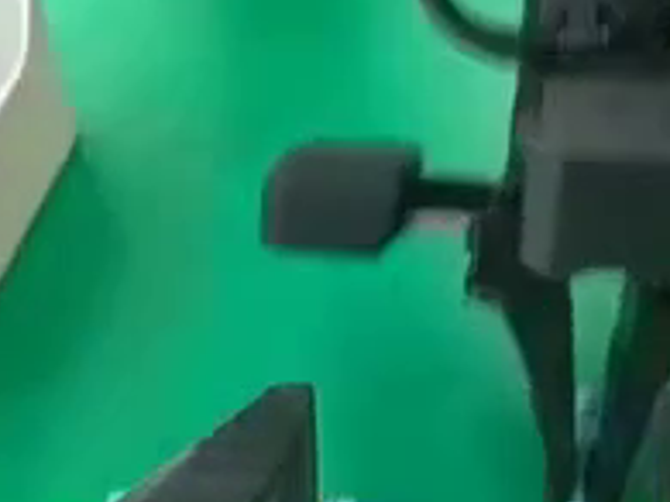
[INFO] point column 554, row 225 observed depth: 9.3 in
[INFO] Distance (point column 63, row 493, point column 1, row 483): 0.9 in
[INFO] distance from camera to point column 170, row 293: 16.1 in
